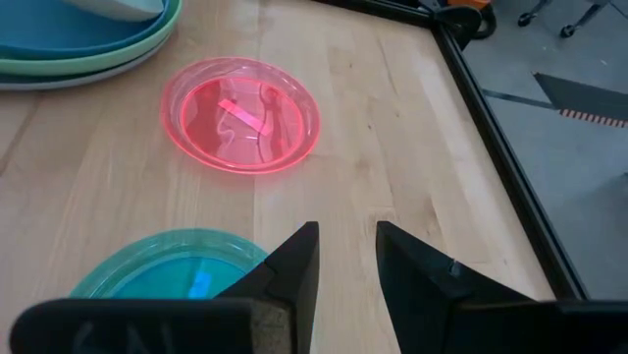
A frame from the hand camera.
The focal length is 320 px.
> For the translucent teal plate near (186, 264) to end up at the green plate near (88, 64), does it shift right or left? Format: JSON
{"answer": "left"}
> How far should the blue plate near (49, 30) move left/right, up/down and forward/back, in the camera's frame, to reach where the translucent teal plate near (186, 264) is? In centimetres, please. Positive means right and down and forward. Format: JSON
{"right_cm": 16.3, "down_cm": 20.8, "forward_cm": -7.1}
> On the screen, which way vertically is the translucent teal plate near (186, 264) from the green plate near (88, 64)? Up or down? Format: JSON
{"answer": "down"}
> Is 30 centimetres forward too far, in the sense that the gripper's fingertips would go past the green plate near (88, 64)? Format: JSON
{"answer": true}
